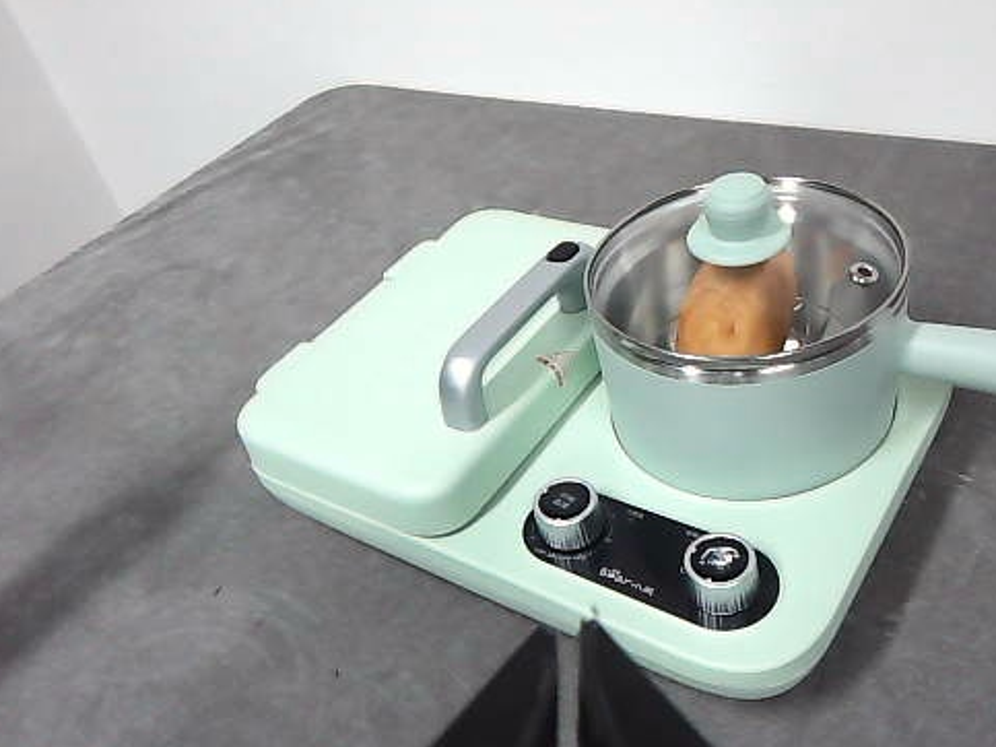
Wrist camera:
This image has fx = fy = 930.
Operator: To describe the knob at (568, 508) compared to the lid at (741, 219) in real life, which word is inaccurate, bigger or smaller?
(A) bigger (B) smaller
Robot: (A) bigger
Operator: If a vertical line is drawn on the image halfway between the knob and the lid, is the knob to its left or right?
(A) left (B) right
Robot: (A) left
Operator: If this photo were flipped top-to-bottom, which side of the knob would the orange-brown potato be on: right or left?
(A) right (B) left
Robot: (A) right
